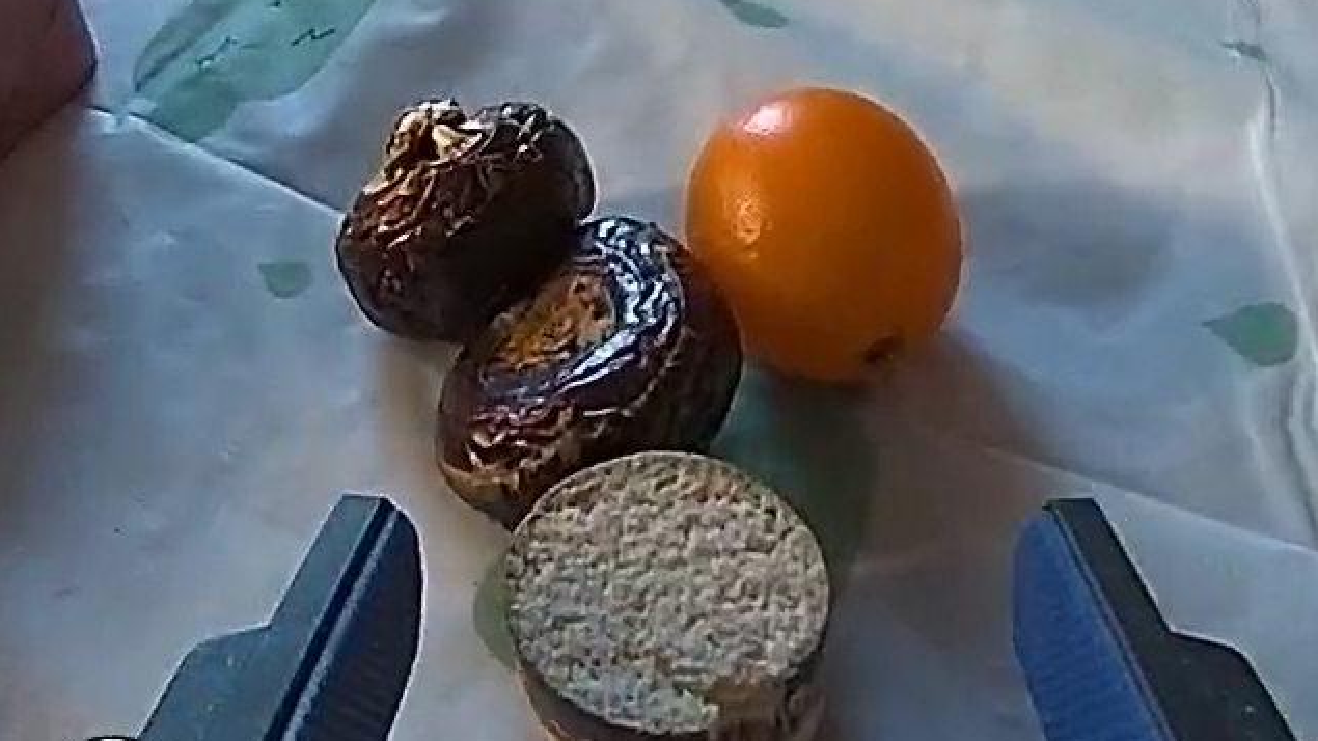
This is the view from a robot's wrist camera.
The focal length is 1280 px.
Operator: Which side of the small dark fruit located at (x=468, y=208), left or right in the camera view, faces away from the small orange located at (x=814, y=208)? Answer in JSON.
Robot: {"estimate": "left"}
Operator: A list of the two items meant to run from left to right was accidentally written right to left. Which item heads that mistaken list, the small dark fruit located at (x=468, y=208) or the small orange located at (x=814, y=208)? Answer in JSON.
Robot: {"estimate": "the small orange"}
